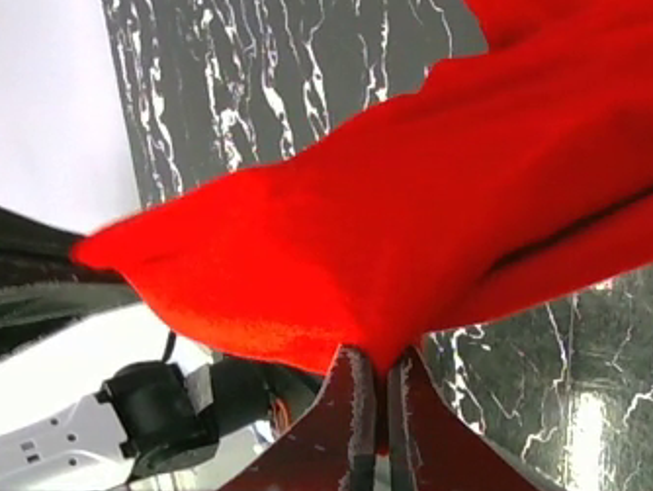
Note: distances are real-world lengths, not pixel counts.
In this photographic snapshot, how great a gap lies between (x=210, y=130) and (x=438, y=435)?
58.6 cm

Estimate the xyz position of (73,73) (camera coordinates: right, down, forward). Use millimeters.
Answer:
(-263, -179, 824)

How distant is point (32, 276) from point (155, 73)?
0.490 meters

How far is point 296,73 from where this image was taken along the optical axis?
0.517 metres

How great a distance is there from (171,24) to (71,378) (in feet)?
1.548

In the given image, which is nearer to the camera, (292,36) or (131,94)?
(292,36)

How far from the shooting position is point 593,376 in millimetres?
367

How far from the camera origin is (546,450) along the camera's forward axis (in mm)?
411

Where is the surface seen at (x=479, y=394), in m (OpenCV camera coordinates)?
(0.092, 0.088, 0.449)

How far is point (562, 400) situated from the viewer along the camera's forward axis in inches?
15.40

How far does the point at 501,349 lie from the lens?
420mm

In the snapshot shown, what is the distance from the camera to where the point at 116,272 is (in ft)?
0.894

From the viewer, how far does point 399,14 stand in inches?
16.21

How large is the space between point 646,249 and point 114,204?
790 mm

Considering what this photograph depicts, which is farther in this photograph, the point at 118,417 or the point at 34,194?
the point at 34,194

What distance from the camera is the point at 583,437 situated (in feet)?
1.262

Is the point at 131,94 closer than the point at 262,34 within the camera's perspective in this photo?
No

